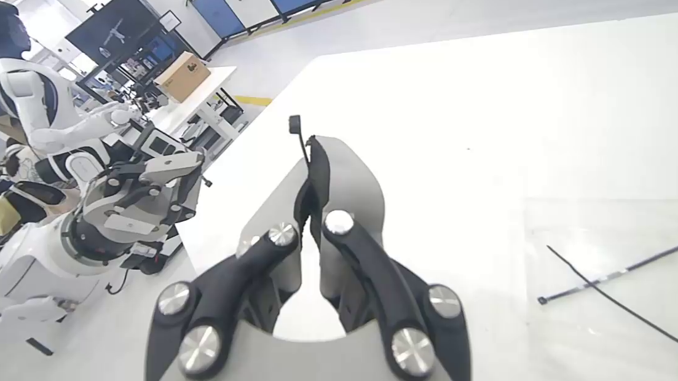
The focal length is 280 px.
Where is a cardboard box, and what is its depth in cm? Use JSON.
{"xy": [187, 70], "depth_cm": 157.8}
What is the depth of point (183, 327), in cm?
6.3
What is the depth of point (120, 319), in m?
1.583
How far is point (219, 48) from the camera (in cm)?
432.0
